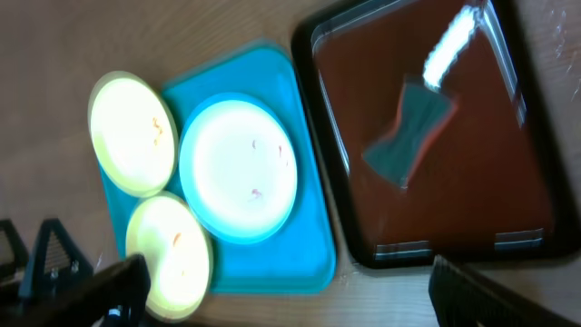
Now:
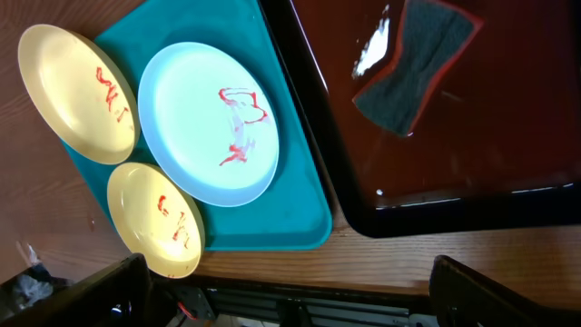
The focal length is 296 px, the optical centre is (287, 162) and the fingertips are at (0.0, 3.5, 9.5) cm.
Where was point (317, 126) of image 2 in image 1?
[331, 176]
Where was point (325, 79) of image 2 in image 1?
[341, 137]
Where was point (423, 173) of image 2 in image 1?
[417, 222]
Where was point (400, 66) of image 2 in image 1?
[399, 131]
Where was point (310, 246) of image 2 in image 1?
[311, 290]
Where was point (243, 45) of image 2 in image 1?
[278, 107]
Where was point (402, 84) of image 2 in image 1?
[400, 145]
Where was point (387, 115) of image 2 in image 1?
[388, 170]
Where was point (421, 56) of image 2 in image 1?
[413, 125]
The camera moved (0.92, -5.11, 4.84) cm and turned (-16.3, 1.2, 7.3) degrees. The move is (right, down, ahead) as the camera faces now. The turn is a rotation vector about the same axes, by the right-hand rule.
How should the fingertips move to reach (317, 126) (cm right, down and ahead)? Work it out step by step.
In image 1: (331, 176)
Lens distortion: small
Without the rotation = (331, 176) rotated by (16.3, -1.2, -7.3) degrees = (322, 85)
Shift in y = 85 - 126 = -41 px
Pixels from centre = 85 - 162 = -77 px
Depth = (focal length * move down - pixels from centre * move ahead) / shift = (296 * (-5.11) - (-77) * 4.84) / (-41) = (-1512.56 - (-372.68)) / (-41) = -1139.88 / (-41) = 27.8 cm
Right of the camera = (x - centre x) * depth / focal length = (317 - 287) * 27.8 / 296 = 2.8 cm
Down from the camera = (y - centre y) * depth / focal length = (126 - 162) * 27.8 / 296 = -3.4 cm
From the fingertips = (right, down, depth) - fingertips = (2.8, -3.4, 27.8) - (0.0, 3.5, 9.5) = (2.8, -6.9, 18.3) cm
Would the fingertips close on that exact spot? no
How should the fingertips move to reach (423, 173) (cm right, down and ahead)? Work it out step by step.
In image 1: (417, 222)
Lens distortion: small
Without the rotation = (417, 222) rotated by (16.3, -1.2, -7.3) degrees = (410, 121)
Shift in y = 121 - 173 = -52 px
Pixels from centre = 121 - 162 = -41 px
Depth = (focal length * move down - pixels from centre * move ahead) / shift = (296 * (-5.11) - (-41) * 4.84) / (-52) = (-1512.56 - (-198.44)) / (-52) = -1314.12 / (-52) = 25.3 cm
Right of the camera = (x - centre x) * depth / focal length = (423 - 287) * 25.3 / 296 = 11.6 cm
Down from the camera = (y - centre y) * depth / focal length = (173 - 162) * 25.3 / 296 = 0.9 cm
From the fingertips = (right, down, depth) - fingertips = (11.6, 0.9, 25.3) - (0.0, 3.5, 9.5) = (11.6, -2.6, 15.8) cm
Would the fingertips close on that exact spot? no
